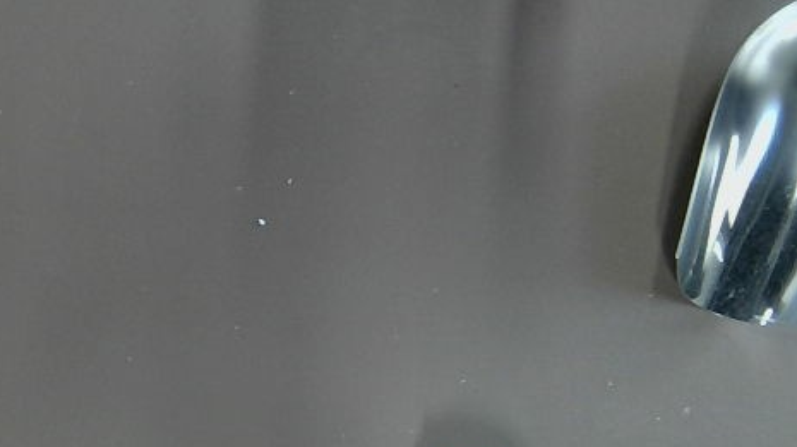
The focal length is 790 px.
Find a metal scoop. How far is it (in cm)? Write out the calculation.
Pixel: (772, 240)
Opposite edges: (770, 17), (770, 322)
Span in the image = 322 - 17 = 305 px
Actual span ≈ 13.3 cm
Distance from the camera = focal length × actual span / span in the image = 790 × 13.3 / 305 = 34.4 cm
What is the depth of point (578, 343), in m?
0.366
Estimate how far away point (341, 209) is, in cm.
37.4
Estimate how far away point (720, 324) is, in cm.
36.3
